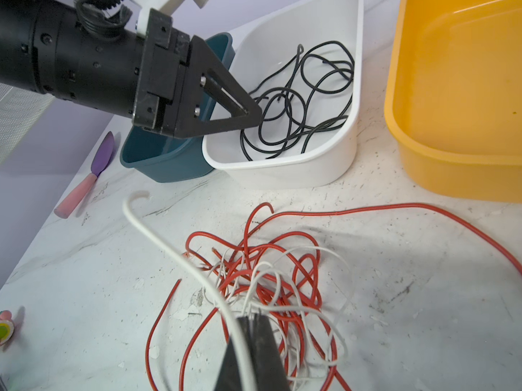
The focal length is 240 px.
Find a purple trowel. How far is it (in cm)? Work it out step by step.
Location: (65, 208)
Opposite edges: (60, 217), (114, 139)
Apparent size = √((114 − 60)² + (217 − 139)²) = 95 px
True size ≈ 18.7 cm
Distance = focal length × true size ÷ apparent size = 240 × 18.7 ÷ 95 = 47.2 cm
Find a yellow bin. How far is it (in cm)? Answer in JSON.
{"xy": [491, 97], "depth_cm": 20.7}
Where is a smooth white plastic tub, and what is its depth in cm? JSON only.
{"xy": [326, 17], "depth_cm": 31.7}
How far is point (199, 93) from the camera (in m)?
0.176
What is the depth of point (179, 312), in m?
0.258
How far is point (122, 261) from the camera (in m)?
0.346
